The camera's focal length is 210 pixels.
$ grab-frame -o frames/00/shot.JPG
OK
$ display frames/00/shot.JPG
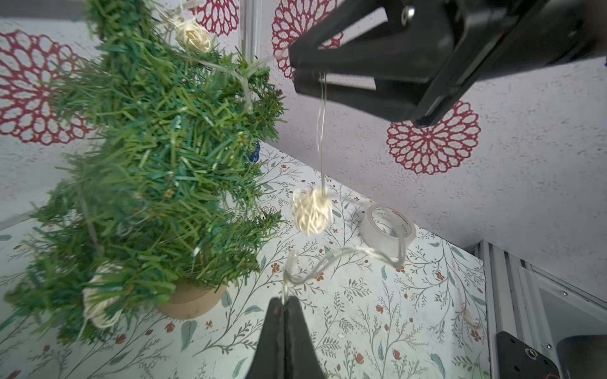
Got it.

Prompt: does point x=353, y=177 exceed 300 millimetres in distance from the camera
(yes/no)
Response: yes

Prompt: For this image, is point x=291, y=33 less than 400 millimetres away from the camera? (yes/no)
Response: no

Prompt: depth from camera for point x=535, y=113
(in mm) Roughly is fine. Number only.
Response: 360

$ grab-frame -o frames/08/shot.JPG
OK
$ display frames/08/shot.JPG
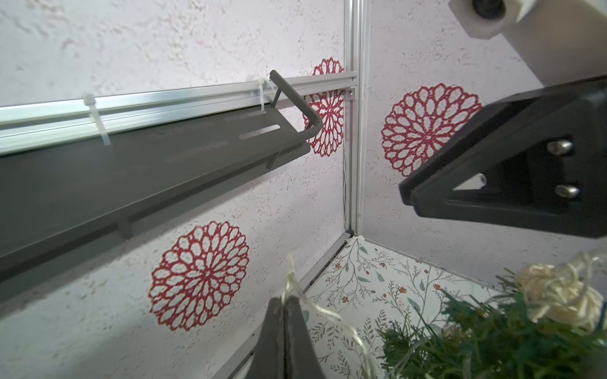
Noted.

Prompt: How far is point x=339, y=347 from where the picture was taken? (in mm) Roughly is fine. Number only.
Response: 373

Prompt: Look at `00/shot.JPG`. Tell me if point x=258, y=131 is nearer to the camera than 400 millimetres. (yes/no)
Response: yes

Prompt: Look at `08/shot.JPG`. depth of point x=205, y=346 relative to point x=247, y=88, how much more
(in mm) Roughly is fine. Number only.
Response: 73

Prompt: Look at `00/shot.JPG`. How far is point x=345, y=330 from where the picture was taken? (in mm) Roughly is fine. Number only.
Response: 307

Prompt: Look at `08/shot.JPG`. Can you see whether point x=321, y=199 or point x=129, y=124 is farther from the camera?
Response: point x=321, y=199

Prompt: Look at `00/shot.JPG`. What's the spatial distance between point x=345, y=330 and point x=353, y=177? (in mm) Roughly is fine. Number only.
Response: 399

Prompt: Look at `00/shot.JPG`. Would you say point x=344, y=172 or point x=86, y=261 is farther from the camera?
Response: point x=344, y=172

